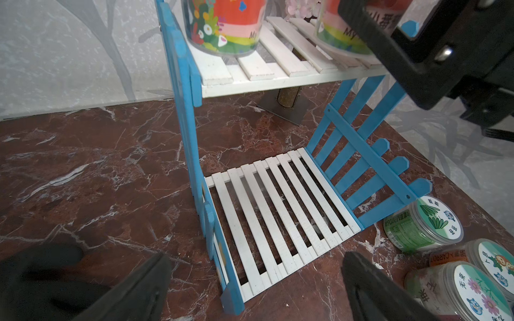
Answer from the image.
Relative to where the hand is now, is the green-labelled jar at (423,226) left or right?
right

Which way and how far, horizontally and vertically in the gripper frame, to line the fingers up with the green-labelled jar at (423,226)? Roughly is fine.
Shift 29 centimetres right and 15 centimetres down.

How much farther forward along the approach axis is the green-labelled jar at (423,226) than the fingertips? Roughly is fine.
Close to 17 centimetres.

